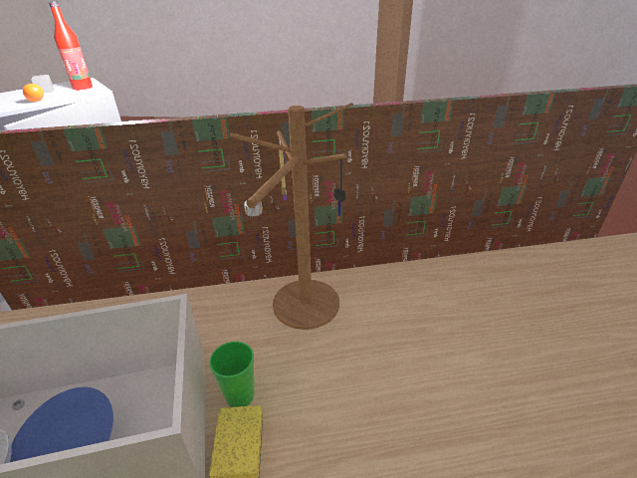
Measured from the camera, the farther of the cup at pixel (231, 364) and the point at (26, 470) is the cup at pixel (231, 364).
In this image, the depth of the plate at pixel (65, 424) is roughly 65.7 cm.
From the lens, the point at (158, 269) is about 111.5 cm away.
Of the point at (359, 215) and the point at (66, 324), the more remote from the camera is the point at (359, 215).
